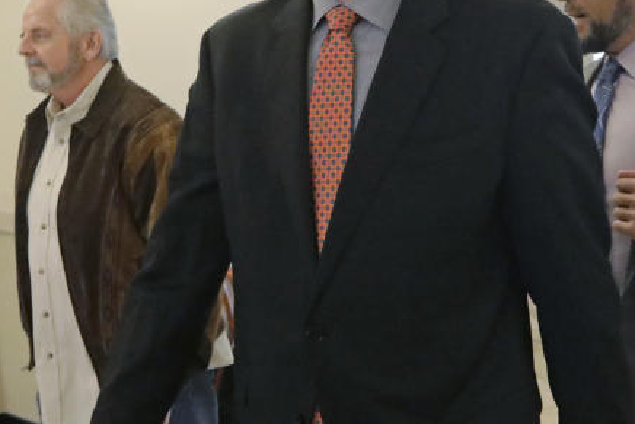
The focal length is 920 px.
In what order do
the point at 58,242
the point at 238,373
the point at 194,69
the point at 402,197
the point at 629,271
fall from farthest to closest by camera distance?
the point at 194,69 → the point at 58,242 → the point at 629,271 → the point at 238,373 → the point at 402,197

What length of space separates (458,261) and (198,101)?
1.49 ft

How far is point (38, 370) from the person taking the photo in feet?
7.17

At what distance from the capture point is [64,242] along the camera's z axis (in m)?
2.11

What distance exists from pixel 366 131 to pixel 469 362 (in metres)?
0.31

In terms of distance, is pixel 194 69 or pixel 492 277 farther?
pixel 194 69

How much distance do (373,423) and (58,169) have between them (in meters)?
1.30

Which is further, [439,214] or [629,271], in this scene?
[629,271]

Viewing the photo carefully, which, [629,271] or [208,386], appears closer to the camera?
[629,271]

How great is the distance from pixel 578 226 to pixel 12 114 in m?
2.74

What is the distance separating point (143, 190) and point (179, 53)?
1941 mm

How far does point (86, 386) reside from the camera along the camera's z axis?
6.98ft

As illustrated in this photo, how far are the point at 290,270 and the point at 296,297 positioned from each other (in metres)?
0.03

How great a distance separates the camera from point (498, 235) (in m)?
1.13

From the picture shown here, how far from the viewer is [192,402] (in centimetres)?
226

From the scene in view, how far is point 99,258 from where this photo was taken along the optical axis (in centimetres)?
212

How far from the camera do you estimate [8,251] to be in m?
3.56

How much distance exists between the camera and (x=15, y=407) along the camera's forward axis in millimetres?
3694

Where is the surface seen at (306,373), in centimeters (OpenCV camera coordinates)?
(-1, 20, 114)

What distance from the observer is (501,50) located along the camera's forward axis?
3.59ft

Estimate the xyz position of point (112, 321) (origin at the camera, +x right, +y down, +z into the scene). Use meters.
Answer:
(-0.44, 0.24, 2.11)

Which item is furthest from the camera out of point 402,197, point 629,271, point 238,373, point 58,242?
point 58,242

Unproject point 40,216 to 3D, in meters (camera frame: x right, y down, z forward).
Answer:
(-0.62, 0.01, 2.18)
